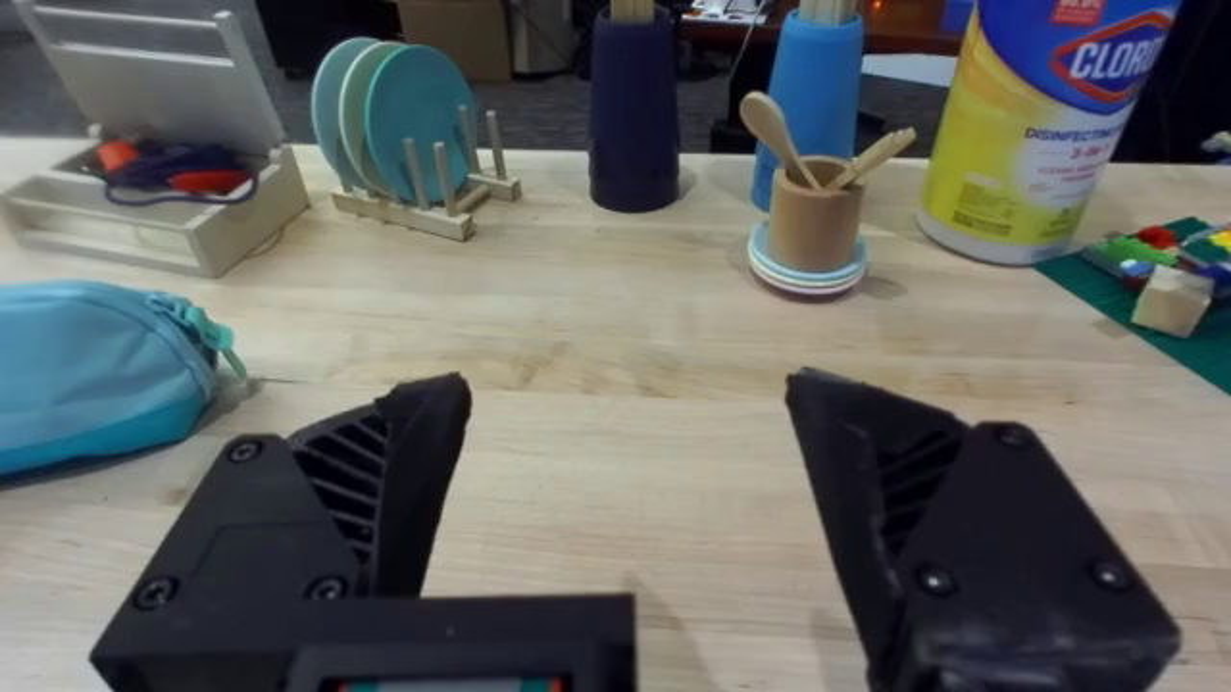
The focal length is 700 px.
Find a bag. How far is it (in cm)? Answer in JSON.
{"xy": [108, 346], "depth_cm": 34.5}
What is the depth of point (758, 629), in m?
0.295
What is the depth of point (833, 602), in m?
0.304
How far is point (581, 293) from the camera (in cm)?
47.9
